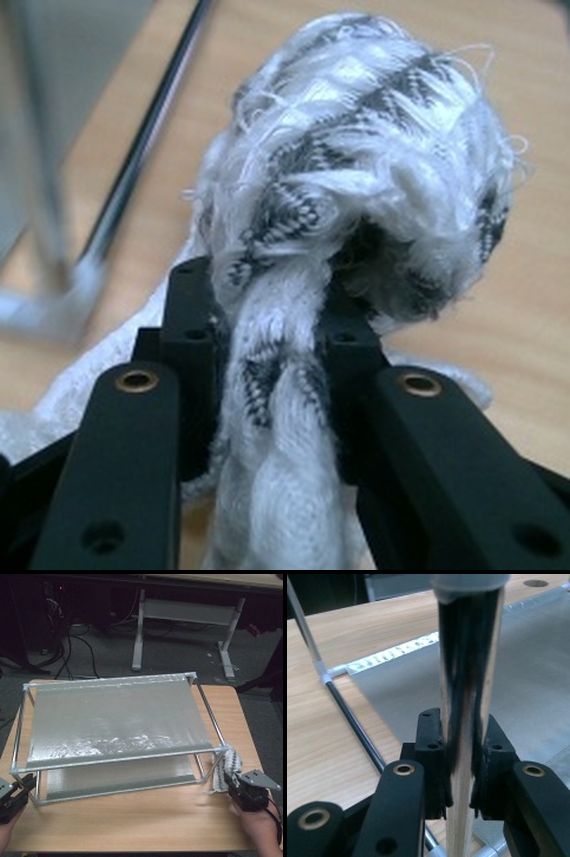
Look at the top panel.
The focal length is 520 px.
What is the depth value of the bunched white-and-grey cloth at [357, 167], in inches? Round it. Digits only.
3
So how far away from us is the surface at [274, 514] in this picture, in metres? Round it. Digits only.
0.07
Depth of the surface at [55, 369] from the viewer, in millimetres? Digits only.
141
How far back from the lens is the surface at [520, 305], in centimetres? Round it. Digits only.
20
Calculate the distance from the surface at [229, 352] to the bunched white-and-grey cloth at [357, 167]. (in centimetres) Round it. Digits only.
4
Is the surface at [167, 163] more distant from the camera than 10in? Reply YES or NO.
NO.
